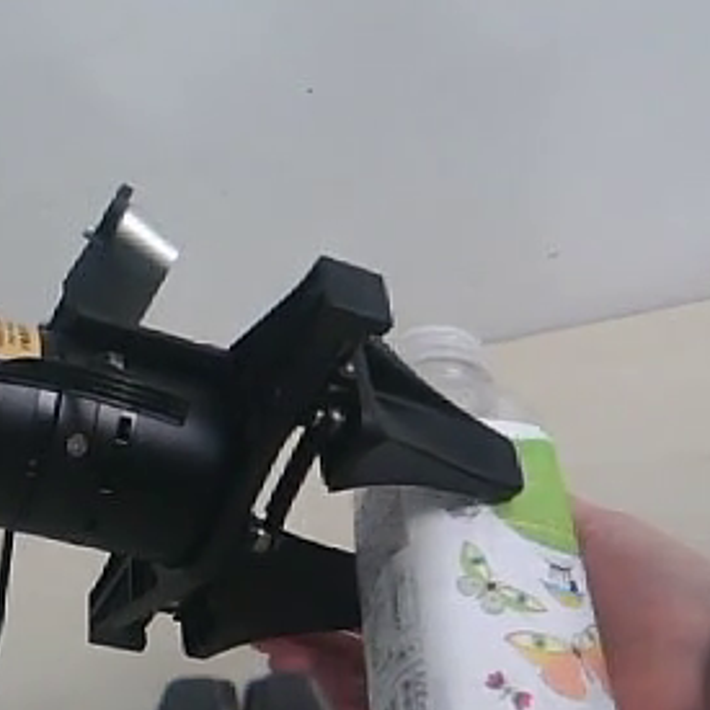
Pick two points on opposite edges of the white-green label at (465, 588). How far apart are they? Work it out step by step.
True span ≈ 6.0 cm
Edges: (361, 597), (585, 578)
Span in pixels = √((585 − 361)² + (597 − 578)²) = 225 px
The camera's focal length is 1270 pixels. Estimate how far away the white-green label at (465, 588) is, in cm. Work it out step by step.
Depth = focal length × true span / span in pixels = 1270 × 6.0 / 225 = 33.9 cm
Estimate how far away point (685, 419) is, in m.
0.587
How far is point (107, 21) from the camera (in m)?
0.649
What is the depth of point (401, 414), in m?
0.350
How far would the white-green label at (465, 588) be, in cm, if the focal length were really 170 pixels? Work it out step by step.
Depth = focal length × true span / span in pixels = 170 × 6.0 / 225 = 4.5 cm
